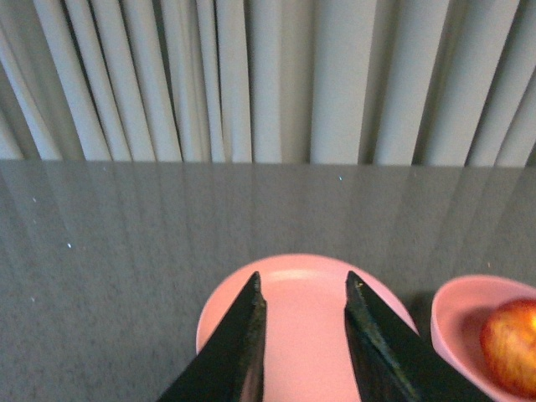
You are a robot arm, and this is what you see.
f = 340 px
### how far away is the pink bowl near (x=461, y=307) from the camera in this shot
approximately 31.2 centimetres

